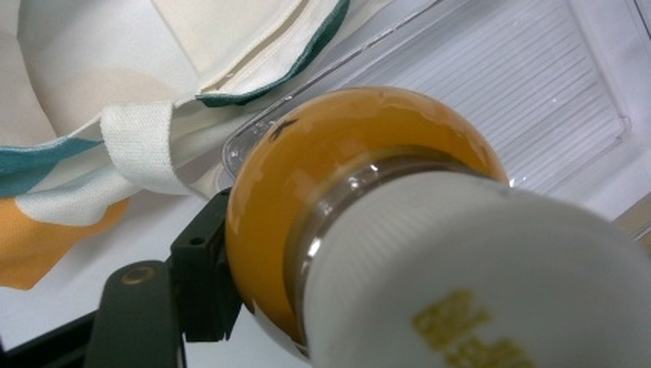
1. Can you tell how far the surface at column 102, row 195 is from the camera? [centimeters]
The camera is 13.3 centimeters from the surface at column 102, row 195.
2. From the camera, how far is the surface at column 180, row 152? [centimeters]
14.8 centimeters.
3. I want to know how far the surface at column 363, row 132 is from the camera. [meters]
That's 0.079 meters.
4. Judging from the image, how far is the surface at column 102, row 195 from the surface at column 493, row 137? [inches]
Straight line: 9.7 inches.
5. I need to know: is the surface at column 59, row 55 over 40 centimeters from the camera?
no
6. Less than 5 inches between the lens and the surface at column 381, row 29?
no
